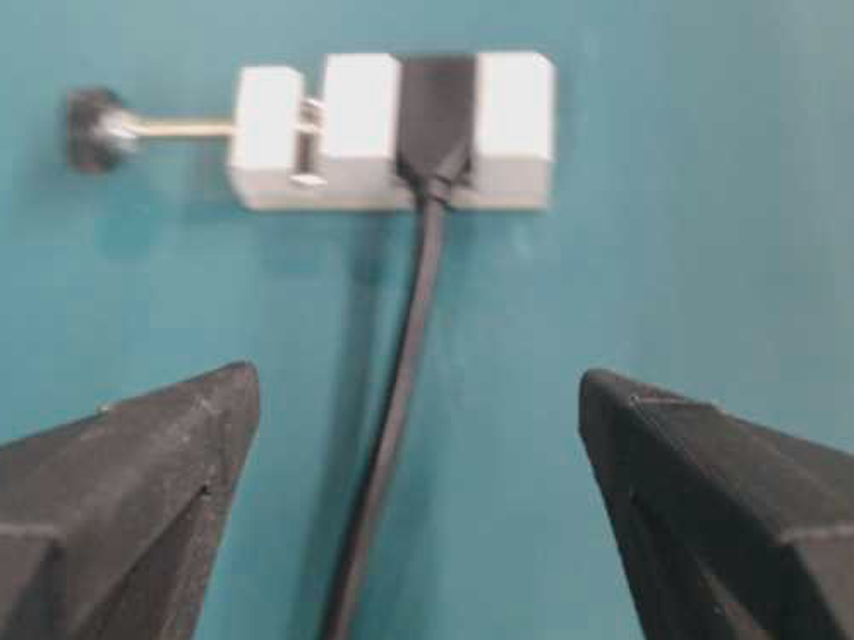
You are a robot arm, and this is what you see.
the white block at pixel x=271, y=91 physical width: 1.3 centimetres.
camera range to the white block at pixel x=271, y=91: 22.8 centimetres.
